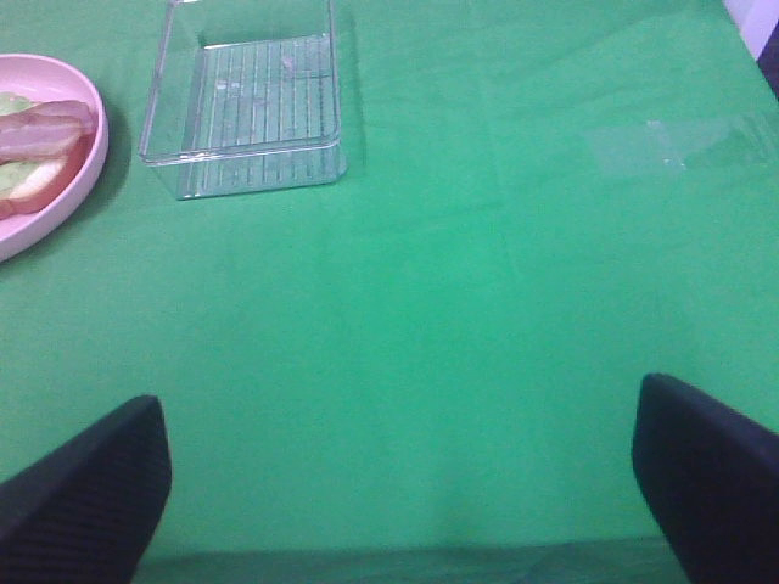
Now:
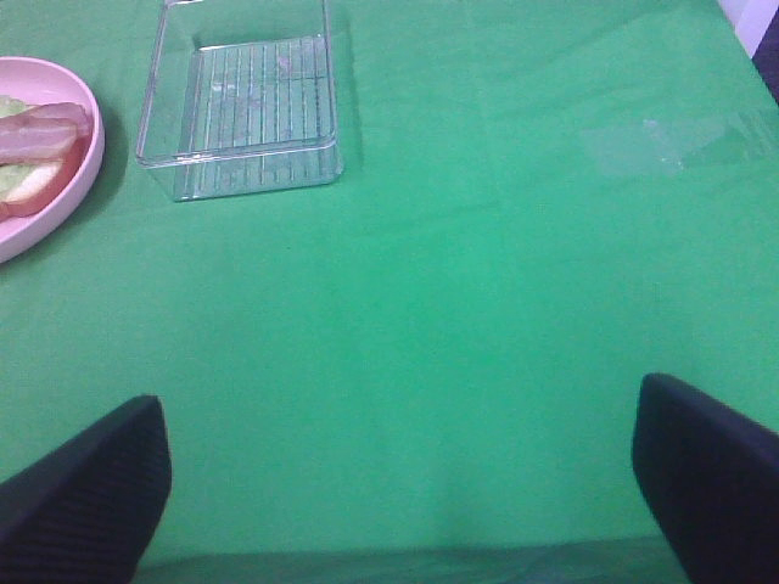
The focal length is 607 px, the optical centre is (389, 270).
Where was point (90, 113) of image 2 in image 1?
[94, 111]
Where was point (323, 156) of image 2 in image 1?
[326, 155]
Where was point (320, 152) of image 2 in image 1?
[323, 151]
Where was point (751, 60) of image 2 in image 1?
[756, 62]
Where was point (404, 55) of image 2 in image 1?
[408, 54]
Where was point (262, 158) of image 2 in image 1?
[265, 157]
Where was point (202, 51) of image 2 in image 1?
[207, 50]
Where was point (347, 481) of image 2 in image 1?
[347, 480]
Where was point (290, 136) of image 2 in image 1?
[293, 135]
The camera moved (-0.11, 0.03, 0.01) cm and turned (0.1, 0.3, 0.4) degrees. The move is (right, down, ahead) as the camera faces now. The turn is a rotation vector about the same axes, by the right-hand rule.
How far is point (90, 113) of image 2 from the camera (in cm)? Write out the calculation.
In image 1: (94, 111)
Lens distortion: small
Corrected for the turn = (94, 111) rotated by (-0.1, -0.3, -0.4) degrees = (89, 114)
Disparity in x = 89 − 90 = -1 px, too small to triangulate
Estimated depth ≈ 44.9 cm
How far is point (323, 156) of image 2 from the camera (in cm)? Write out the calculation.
In image 1: (326, 155)
Lens distortion: small
Corrected for the turn = (326, 155) rotated by (-0.1, -0.3, -0.4) degrees = (322, 156)
Disparity in x = 322 − 323 = -1 px, too small to triangulate
Estimated depth ≈ 41.1 cm
